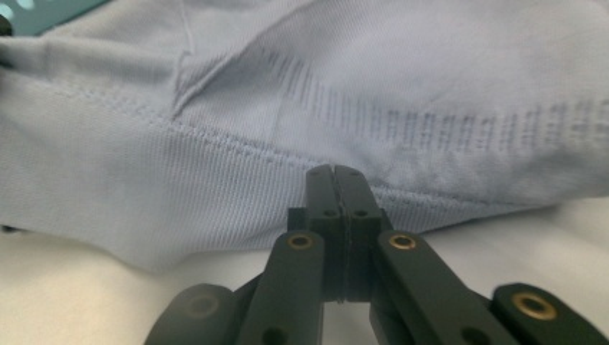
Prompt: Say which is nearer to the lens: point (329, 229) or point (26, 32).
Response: point (329, 229)

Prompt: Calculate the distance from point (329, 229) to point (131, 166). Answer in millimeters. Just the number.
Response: 64

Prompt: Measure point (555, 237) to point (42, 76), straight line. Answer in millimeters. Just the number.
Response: 179

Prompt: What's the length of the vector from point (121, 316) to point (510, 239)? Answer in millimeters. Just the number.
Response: 148

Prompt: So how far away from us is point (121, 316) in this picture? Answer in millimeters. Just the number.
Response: 117

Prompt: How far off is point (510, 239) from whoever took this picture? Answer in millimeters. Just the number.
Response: 114

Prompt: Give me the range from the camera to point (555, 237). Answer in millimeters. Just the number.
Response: 113

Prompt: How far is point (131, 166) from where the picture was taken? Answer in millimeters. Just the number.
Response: 96

